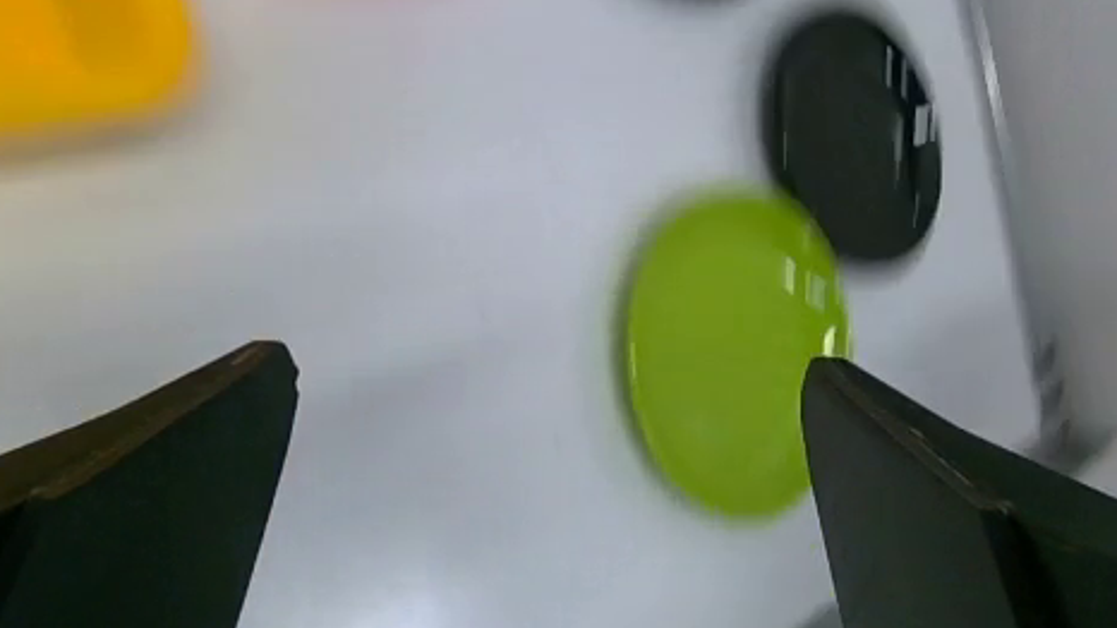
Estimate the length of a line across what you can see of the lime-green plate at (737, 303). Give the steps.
Real span: about 14.8 cm
Edges: (737, 192), (737, 516)
Span in pixels = 516 - 192 = 324 px
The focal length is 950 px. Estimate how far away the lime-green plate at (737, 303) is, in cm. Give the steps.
Depth = focal length * real span / span in pixels = 950 * 14.8 / 324 = 43.4 cm
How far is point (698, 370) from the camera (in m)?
0.422
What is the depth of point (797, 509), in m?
0.463
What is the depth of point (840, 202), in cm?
50.0
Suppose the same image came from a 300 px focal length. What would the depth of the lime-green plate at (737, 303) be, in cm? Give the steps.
Depth = focal length * real span / span in pixels = 300 * 14.8 / 324 = 13.7 cm
